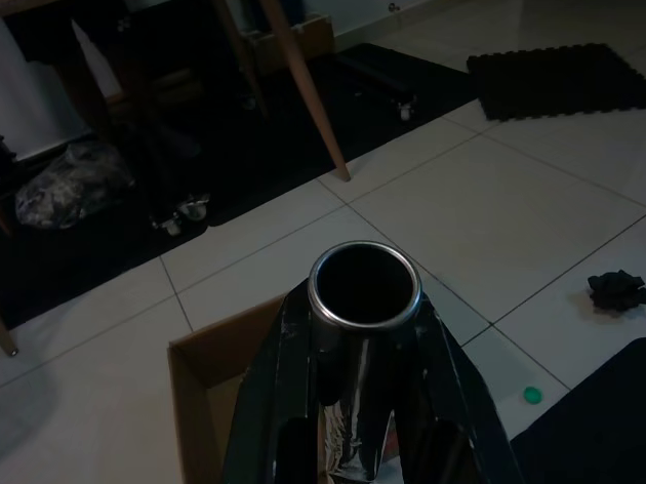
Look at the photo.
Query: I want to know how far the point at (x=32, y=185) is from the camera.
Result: 47 in
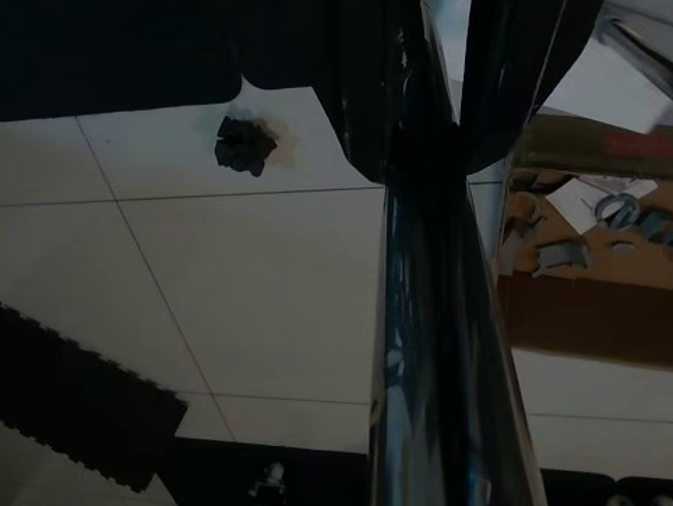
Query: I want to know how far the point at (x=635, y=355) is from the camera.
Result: 26 in
